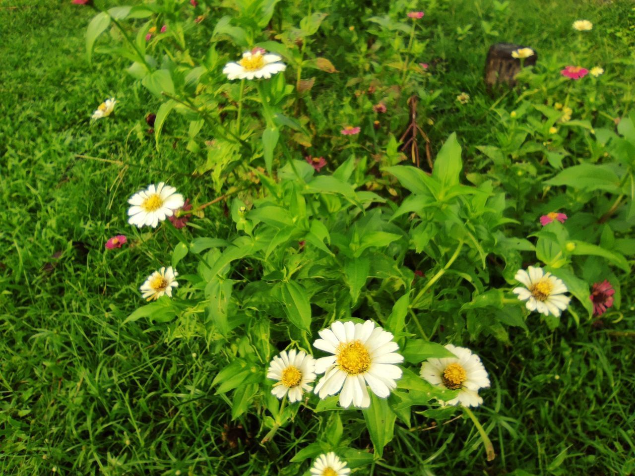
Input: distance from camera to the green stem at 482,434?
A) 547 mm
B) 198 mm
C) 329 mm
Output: A
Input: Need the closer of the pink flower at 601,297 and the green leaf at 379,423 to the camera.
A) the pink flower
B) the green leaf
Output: B
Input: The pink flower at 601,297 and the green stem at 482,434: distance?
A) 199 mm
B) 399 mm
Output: A
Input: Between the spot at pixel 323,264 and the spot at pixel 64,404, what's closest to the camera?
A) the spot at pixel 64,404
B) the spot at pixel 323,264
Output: B
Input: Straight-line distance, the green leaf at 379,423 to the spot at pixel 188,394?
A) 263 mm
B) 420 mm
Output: A
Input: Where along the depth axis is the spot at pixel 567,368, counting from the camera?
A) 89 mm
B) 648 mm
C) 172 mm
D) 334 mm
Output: B
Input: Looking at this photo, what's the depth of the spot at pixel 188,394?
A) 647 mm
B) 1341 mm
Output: A
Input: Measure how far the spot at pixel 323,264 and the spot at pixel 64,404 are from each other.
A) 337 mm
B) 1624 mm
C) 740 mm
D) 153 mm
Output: A
